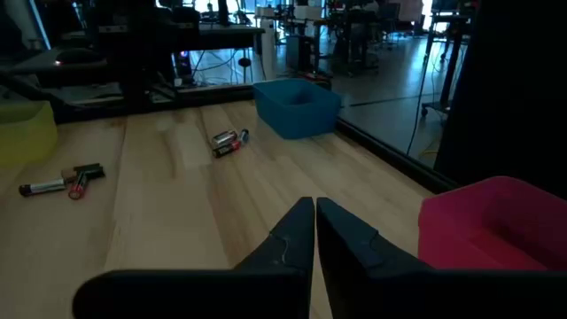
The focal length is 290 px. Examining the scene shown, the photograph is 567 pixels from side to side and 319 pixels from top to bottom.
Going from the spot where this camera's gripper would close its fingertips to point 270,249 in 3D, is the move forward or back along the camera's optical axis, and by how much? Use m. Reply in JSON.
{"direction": "back", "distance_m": 0.044}

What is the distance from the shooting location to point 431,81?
13.047 ft

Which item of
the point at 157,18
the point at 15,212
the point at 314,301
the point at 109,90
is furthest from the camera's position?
the point at 109,90

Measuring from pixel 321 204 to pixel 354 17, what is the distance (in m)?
4.855

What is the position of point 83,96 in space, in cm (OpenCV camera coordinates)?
(-57.5, -18.4, 80.7)

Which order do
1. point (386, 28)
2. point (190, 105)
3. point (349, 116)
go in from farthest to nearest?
1. point (386, 28)
2. point (349, 116)
3. point (190, 105)

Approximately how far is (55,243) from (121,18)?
35.3cm

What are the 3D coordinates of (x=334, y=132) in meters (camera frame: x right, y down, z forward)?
(0.094, -0.055, 0.556)

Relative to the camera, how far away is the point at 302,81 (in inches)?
25.99

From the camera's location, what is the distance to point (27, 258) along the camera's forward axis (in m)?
0.279

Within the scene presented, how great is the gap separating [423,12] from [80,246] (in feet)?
18.926

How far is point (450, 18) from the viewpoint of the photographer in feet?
9.267

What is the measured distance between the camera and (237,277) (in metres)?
0.034

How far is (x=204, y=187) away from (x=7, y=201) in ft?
0.807

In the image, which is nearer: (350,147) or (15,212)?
(15,212)

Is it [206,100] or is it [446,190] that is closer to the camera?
[446,190]

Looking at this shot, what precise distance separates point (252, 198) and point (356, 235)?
302mm

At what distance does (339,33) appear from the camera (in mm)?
4690

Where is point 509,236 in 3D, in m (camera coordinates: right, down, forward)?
(0.228, 0.077, 0.289)

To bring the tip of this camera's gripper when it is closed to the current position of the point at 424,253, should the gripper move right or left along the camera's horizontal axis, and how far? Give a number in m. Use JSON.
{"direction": "right", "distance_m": 0.108}

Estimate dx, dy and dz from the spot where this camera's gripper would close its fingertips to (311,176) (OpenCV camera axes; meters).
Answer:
(0.026, 0.004, 0.305)

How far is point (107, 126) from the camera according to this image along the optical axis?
0.595 metres

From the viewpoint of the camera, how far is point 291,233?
0.073 metres

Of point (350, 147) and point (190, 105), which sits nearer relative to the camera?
point (350, 147)

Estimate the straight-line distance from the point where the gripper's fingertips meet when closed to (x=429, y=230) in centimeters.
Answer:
16.6

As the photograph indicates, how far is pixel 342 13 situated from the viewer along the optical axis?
4.376 m

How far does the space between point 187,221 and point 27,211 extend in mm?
201
